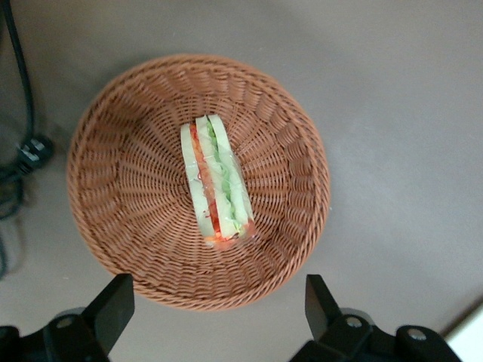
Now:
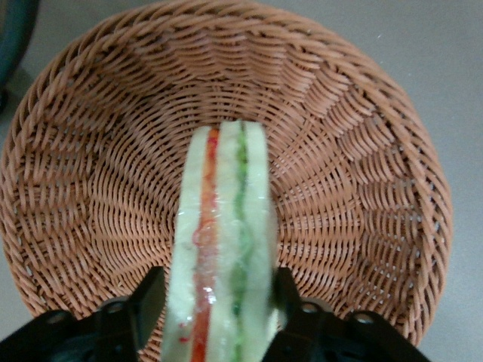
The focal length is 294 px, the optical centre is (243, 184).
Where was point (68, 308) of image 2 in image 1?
[126, 261]
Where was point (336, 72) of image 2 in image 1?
[236, 76]
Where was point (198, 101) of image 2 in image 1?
[169, 113]
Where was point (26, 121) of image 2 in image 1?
[78, 150]
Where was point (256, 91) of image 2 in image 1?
[201, 98]
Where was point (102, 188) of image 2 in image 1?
[126, 183]
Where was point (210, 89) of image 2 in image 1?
[175, 104]
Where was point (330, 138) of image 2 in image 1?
[251, 112]
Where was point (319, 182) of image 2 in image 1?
[253, 140]
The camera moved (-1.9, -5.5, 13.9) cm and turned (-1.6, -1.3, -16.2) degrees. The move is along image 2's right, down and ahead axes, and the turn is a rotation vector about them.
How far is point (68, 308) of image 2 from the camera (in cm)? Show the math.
Same point in image 1: (126, 261)
Lens distortion: small
Without the rotation = (126, 261) rotated by (1.6, 1.3, 16.2) degrees = (119, 218)
Shift in y = 218 − 308 = -90 px
Pixels from centre = 218 − 184 = 34 px
Depth = (focal length × move down − pixels from centre × move ahead) / shift = (294 × (-5.5) − 34 × 13.9) / (-90) = (-1617 − 472.6) / (-90) = -2089.6 / (-90) = 23.2 cm
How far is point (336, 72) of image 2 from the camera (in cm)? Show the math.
Same point in image 1: (236, 76)
Lens distortion: small
Without the rotation = (236, 76) rotated by (1.6, 1.3, 16.2) degrees = (274, 70)
Shift in x = 274 − 336 = -62 px
Pixels from centre = 274 − 243 = 31 px
Depth = (focal length × move right − pixels from centre × move ahead) / shift = (294 × (-1.9) − 31 × 13.9) / (-62) = (-558.6 − 430.9) / (-62) = -989.5 / (-62) = 16.0 cm
